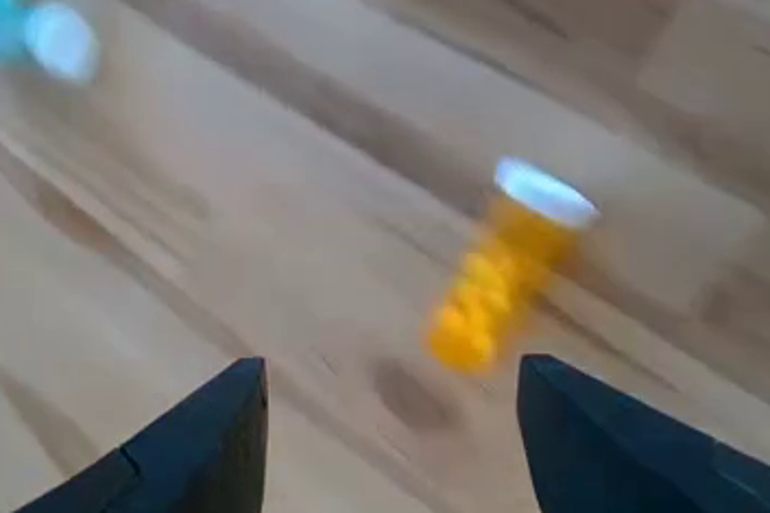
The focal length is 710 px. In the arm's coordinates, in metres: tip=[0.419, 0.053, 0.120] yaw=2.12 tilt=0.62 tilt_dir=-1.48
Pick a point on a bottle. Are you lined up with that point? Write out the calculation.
Bottle: at (537, 219)
Spot straight below the gripper: (592, 289)
Gap right in the image ≈ -0.014 m
Gap up in the image ≈ 0.021 m
Image right, in the arm's axes = (cos(yaw), sin(yaw)) = (cos(2.12), sin(2.12)) = (-0.522, 0.853)
Image up, in the arm's axes = (-sin(yaw), cos(yaw)) = (-0.853, -0.522)
Move = gap right × image right + gap up × image up = -0.014 × (-0.522, 0.853) + 0.021 × (-0.853, -0.522) = (-0.011, -0.023) m
New position = tip + move = (0.419, 0.053) + (-0.011, -0.023) = (0.408, 0.030) m
Length of the move = √((-0.011)² + (-0.023)²) = 0.025 m
Lined up (within 0.02 m)? 0.025 ≥ 0.02, so no
